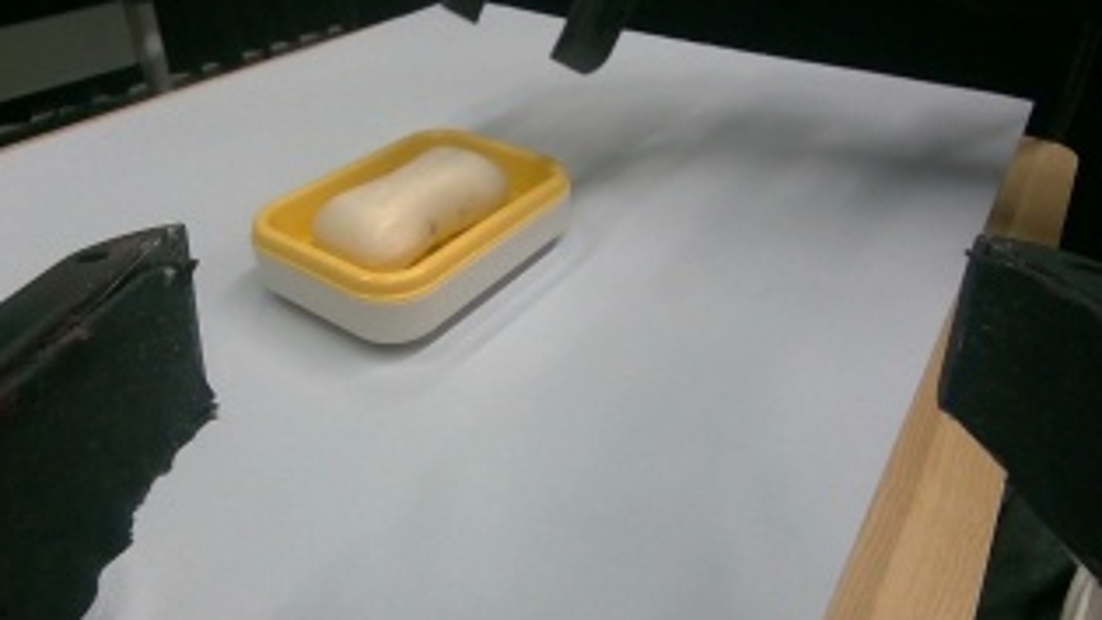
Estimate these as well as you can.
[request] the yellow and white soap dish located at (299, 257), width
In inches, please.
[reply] The yellow and white soap dish located at (299, 257): about 5.3 inches.
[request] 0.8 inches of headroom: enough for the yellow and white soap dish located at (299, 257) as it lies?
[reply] no
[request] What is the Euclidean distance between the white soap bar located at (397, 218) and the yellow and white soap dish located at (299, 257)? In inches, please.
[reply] The distance is about 1.7 inches.
